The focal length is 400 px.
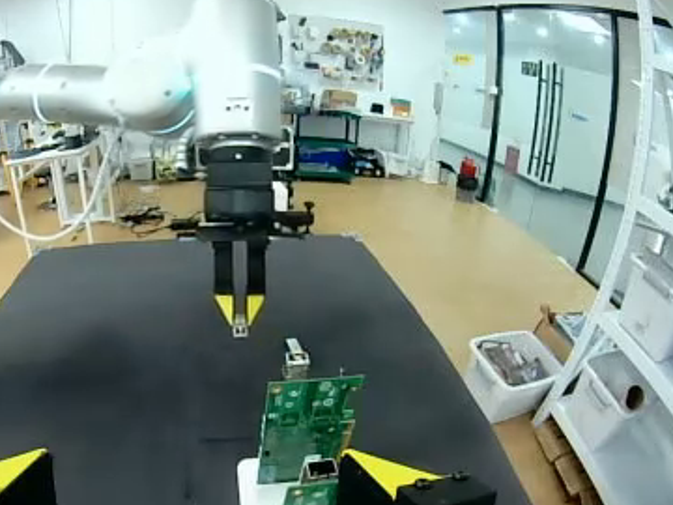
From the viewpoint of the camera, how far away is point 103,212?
2.606 meters

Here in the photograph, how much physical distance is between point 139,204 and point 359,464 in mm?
3226

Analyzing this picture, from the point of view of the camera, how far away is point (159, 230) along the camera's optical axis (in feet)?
8.223

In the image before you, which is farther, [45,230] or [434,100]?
[434,100]

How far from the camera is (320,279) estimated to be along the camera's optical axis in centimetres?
65.5

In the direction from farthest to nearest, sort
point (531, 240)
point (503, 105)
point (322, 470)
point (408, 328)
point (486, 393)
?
point (503, 105), point (531, 240), point (486, 393), point (408, 328), point (322, 470)

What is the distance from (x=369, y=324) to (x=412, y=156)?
4.436 meters

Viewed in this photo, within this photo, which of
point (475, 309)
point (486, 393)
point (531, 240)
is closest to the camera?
point (486, 393)

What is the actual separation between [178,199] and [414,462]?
10.121 feet

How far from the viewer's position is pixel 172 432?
335 mm

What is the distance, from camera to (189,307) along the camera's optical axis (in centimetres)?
53.6

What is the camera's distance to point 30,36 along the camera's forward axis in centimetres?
264.6

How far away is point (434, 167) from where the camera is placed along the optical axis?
4568 millimetres

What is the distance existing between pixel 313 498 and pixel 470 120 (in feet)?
15.749

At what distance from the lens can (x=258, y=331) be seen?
508mm

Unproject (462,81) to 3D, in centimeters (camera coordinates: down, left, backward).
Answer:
(-204.6, -164.0, -429.6)

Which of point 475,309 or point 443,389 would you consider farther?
point 475,309

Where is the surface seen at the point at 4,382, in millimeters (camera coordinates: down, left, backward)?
(148, 389, -329)

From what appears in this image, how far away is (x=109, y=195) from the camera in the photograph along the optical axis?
257.0 centimetres

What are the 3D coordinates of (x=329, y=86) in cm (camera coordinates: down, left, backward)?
(-180.8, -3.6, -409.8)

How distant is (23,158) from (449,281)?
245.2 cm

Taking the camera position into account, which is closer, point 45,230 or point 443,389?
point 443,389

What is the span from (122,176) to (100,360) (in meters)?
3.506
